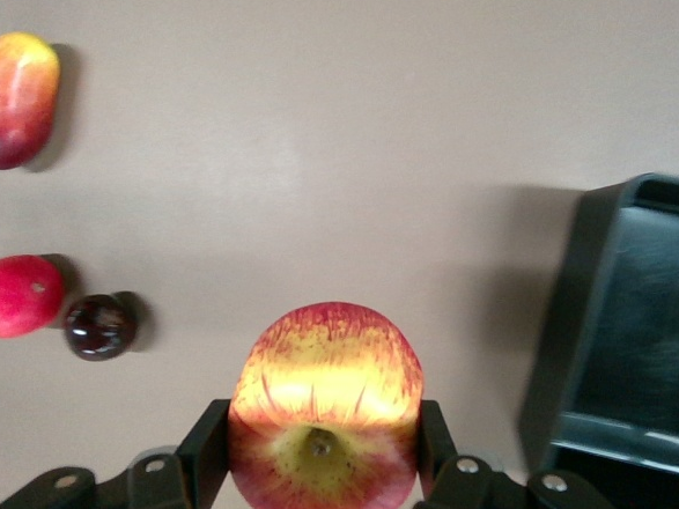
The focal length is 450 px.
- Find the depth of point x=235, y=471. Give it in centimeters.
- 13.9cm
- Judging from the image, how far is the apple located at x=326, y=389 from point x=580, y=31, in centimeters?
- 35.6cm
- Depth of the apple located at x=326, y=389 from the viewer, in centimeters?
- 12.7cm
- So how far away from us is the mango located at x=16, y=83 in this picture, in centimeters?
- 37.4cm
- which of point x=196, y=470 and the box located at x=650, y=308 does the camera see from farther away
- the box located at x=650, y=308
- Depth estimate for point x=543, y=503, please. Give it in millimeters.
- 97mm
